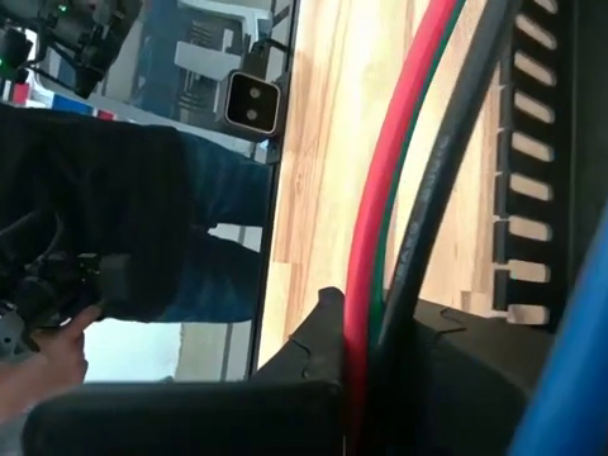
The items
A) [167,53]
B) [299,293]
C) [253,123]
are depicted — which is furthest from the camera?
[167,53]

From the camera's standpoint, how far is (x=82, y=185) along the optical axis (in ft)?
1.973

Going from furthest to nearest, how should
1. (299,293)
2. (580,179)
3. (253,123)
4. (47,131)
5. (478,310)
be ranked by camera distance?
(47,131) → (253,123) → (299,293) → (478,310) → (580,179)

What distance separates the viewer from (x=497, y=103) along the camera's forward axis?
0.592 feet

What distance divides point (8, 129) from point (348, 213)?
53.6cm

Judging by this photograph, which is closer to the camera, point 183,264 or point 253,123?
point 253,123

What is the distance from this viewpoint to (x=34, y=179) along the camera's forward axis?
56.4 cm

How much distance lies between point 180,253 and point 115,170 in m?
0.166

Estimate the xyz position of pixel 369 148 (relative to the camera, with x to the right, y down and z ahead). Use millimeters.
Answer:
(40, -49, 252)

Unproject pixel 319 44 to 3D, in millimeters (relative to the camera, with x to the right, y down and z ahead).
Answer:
(12, -143, 319)

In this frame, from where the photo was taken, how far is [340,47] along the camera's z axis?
295 mm

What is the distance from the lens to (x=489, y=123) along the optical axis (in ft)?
0.599

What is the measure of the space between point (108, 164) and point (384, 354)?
645 millimetres

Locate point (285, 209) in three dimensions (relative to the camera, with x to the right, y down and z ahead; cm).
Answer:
(-1.4, -1.5, 32.7)

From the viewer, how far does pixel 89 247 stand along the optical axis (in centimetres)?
60.4

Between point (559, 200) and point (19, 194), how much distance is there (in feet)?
2.040

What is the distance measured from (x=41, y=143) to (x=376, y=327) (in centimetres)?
63.9

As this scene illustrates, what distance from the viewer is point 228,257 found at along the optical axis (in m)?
0.748

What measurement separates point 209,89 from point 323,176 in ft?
4.143

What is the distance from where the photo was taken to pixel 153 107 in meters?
1.433

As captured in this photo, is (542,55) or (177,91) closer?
(542,55)

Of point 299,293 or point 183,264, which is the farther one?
point 183,264

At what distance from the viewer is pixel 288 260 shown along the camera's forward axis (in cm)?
31.1
